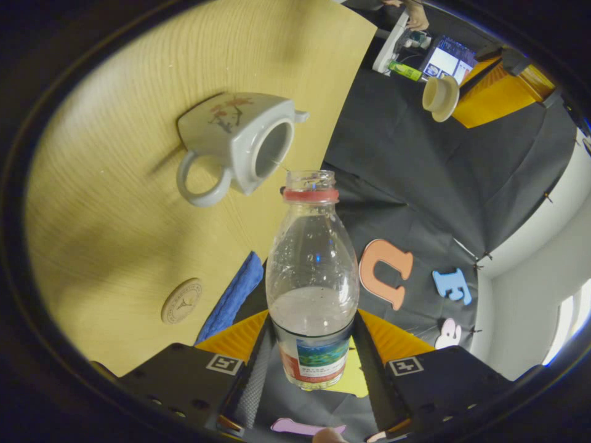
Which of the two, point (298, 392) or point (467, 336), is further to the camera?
point (467, 336)

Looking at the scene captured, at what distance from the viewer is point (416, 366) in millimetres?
52

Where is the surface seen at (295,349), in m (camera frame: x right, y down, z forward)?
(-0.002, 0.090, 0.104)

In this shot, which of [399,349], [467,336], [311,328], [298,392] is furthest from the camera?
[467,336]

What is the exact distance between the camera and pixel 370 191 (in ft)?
2.664

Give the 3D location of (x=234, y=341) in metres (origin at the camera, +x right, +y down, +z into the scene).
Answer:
(-0.036, 0.074, 0.090)

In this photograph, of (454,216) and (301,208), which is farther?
(454,216)

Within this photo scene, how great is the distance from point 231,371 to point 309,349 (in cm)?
5.9

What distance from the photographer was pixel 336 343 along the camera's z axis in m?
0.102

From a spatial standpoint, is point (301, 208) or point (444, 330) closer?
point (301, 208)

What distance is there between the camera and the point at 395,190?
2.704ft

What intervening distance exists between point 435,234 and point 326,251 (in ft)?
3.057

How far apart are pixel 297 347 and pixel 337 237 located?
8.2cm

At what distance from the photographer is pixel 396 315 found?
26.36 inches

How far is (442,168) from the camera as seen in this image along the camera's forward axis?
2.477ft

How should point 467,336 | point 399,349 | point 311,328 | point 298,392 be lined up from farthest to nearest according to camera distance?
point 467,336 → point 298,392 → point 311,328 → point 399,349

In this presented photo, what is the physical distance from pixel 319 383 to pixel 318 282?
0.371ft

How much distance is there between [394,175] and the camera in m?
0.809

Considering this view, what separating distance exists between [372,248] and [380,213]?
174 millimetres

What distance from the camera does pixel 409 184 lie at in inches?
31.56

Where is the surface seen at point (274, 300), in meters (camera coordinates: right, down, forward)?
(-0.013, 0.051, 0.109)

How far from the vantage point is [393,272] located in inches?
28.41
